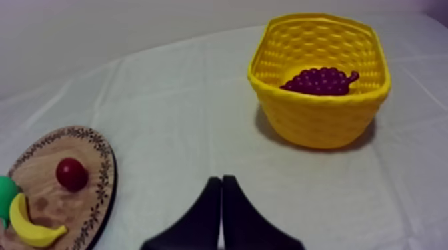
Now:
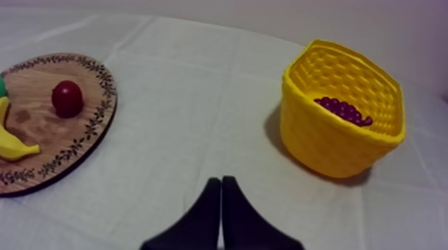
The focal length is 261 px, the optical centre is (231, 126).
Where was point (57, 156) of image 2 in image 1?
[83, 228]
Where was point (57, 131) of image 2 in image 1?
[74, 206]
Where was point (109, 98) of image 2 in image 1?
[106, 158]
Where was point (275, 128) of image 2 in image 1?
[266, 121]
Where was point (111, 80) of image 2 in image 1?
[102, 140]
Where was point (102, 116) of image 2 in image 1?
[106, 177]
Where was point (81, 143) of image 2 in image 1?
[98, 209]
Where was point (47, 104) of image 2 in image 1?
[57, 184]
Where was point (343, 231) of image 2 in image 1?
[364, 197]
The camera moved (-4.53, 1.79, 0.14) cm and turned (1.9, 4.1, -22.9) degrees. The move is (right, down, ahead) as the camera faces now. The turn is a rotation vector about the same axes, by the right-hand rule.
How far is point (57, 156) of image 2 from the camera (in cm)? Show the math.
Match in image 1: (83, 228)
Lens distortion: too large to triangulate
Depth by eye ~ 27.0 cm
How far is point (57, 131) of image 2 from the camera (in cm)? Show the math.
Match in image 1: (74, 206)
Lens distortion: too large to triangulate
Depth by eye ~ 29.9 cm
